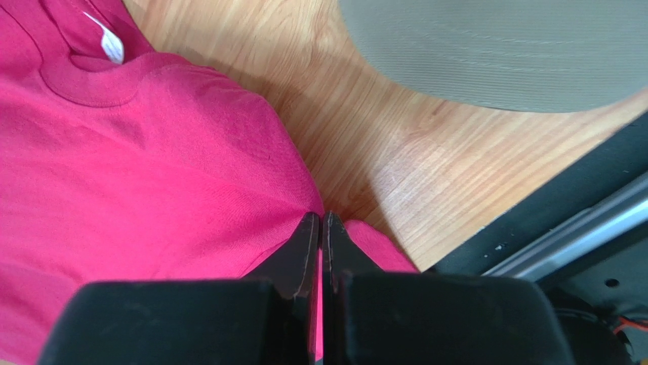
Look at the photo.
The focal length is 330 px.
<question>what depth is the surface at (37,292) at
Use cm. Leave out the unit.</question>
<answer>32.6</answer>
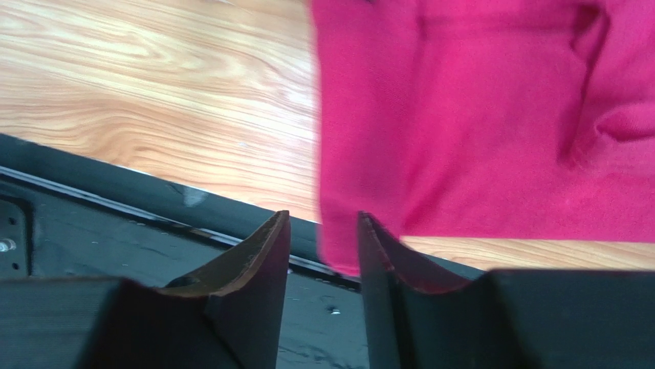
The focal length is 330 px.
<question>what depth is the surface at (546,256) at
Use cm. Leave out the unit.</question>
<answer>18.9</answer>
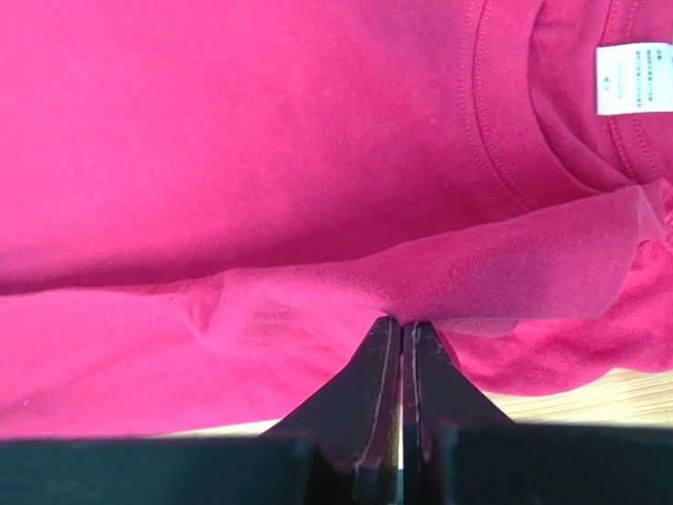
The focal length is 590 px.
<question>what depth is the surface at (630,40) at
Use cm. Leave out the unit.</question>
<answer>20.9</answer>
